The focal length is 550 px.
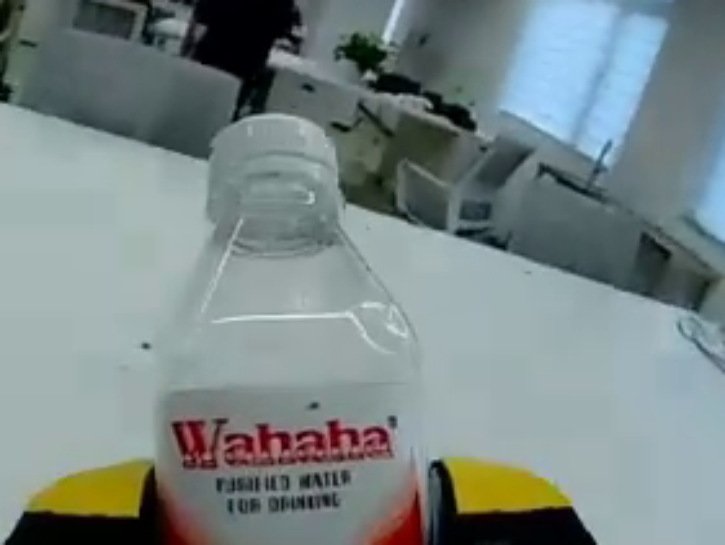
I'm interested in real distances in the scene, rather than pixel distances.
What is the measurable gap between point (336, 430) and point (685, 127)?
10.378ft

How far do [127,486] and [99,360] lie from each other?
375 millimetres

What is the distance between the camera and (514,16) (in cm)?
431.9

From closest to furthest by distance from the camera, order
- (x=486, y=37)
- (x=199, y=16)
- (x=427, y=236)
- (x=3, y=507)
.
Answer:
(x=3, y=507) → (x=427, y=236) → (x=199, y=16) → (x=486, y=37)

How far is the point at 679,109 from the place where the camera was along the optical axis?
261.3 cm

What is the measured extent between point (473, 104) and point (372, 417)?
494.4cm

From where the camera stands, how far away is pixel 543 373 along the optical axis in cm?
73.7

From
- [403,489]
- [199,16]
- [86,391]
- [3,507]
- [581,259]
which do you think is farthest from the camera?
[199,16]

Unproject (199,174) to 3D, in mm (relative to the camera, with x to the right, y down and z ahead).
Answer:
(-282, -170, 909)

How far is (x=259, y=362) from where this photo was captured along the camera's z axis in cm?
9.6

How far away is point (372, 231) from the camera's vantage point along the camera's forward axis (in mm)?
986

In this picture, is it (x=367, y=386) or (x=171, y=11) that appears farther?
(x=171, y=11)

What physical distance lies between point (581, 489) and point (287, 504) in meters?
0.541

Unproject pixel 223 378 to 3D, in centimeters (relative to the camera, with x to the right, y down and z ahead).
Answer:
(-2.4, 1.9, 9.3)

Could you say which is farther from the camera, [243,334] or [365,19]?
[365,19]

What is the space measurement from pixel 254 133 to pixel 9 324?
41.1cm

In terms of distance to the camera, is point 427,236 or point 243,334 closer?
point 243,334

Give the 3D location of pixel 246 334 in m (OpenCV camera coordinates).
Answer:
(-0.021, 0.012, 0.099)

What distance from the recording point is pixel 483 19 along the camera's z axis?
4.793 meters

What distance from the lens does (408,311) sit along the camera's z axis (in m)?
0.751

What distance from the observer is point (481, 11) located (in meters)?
4.856

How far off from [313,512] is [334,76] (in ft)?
11.467

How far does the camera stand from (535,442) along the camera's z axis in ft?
1.892
